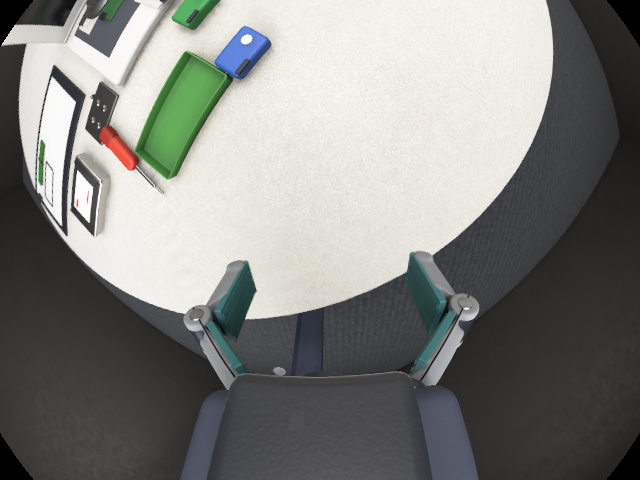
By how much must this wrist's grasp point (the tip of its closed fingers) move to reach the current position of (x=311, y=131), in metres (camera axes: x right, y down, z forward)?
(-0.018, -0.180, 0.171)

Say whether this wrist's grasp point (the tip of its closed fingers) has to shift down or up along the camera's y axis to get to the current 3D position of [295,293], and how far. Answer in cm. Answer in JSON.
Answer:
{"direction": "down", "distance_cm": 9.1}

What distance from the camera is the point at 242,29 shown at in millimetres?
201

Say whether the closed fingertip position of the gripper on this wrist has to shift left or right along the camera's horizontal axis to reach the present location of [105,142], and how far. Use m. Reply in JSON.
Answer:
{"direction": "left", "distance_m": 0.426}

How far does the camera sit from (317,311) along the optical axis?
2.543 ft

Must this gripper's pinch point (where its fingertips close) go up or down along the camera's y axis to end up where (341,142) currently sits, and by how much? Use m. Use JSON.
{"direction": "up", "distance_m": 0.165}

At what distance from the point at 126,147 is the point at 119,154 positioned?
0.063 ft

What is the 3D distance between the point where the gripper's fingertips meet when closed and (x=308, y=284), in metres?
0.316

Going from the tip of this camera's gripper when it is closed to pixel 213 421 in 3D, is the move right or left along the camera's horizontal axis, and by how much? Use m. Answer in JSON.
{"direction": "left", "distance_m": 0.032}

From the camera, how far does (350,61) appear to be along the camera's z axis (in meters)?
0.251

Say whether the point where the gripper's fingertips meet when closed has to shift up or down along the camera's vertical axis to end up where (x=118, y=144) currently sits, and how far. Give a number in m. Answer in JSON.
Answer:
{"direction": "up", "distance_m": 0.201}

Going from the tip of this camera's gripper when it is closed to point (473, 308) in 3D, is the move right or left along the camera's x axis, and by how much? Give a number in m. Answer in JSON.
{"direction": "right", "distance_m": 0.061}

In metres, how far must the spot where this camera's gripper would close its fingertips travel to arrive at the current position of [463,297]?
0.077

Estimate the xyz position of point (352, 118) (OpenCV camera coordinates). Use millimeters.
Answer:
(47, -178, 294)

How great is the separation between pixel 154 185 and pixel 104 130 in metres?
0.177

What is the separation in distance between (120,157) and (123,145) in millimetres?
24

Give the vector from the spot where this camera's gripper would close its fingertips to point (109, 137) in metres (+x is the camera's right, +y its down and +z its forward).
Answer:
(-0.410, -0.217, 0.130)

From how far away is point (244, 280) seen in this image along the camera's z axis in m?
0.124

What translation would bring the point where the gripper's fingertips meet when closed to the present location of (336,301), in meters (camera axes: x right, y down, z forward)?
(0.030, 0.111, 0.333)

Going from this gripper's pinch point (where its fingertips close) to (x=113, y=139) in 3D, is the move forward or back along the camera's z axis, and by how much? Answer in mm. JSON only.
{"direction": "forward", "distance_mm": 136}
